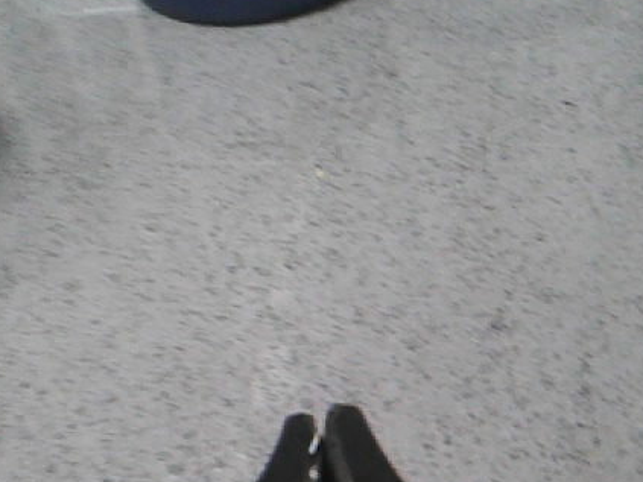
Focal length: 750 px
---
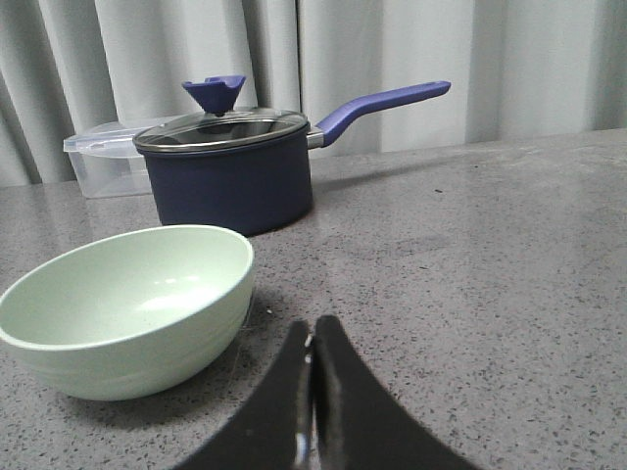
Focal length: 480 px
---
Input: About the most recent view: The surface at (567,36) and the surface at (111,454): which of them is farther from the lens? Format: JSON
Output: {"estimate": "surface at (567,36)"}
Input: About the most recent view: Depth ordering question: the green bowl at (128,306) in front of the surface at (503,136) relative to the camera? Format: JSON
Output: {"estimate": true}
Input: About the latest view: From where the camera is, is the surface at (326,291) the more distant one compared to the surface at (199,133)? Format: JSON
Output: {"estimate": false}
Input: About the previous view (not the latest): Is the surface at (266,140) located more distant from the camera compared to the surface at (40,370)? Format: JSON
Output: {"estimate": true}
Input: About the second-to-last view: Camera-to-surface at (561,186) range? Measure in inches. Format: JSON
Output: {"estimate_in": 11.9}
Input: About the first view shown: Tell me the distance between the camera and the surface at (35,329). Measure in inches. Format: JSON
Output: {"estimate_in": 10.9}
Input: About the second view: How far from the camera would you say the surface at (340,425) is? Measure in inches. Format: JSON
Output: {"estimate_in": 2.8}
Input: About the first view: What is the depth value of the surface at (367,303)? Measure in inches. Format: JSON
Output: {"estimate_in": 10.6}
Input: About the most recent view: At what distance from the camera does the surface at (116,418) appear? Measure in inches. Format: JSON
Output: {"estimate_in": 9.5}
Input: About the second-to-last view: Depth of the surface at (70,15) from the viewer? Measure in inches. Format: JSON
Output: {"estimate_in": 17.5}
